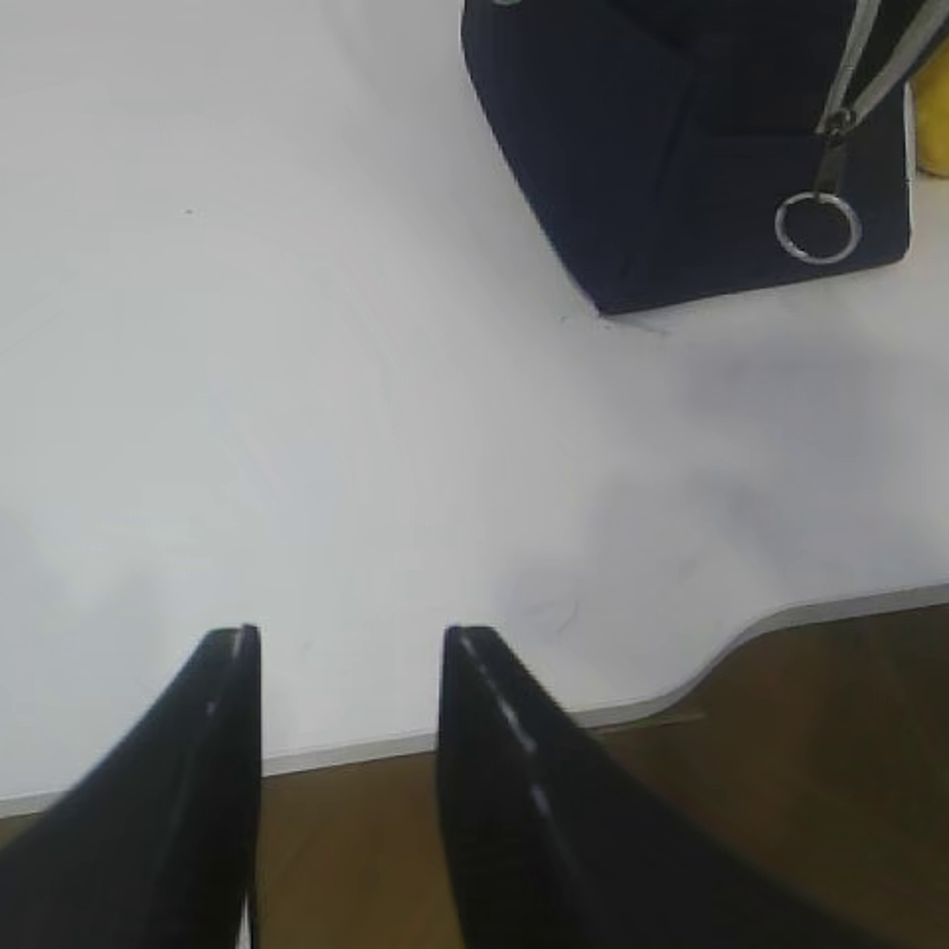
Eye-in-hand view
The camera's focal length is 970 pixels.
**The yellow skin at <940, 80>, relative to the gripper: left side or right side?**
Right.

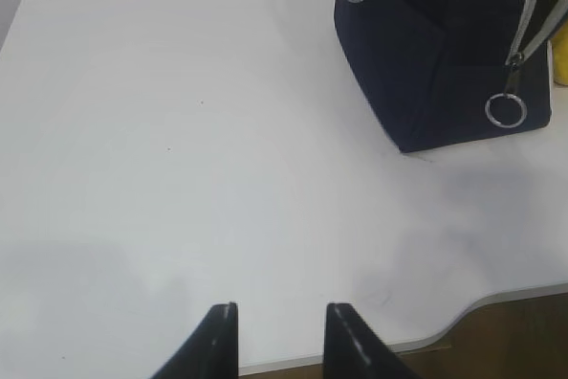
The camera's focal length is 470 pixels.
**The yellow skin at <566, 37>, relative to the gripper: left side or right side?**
Right.

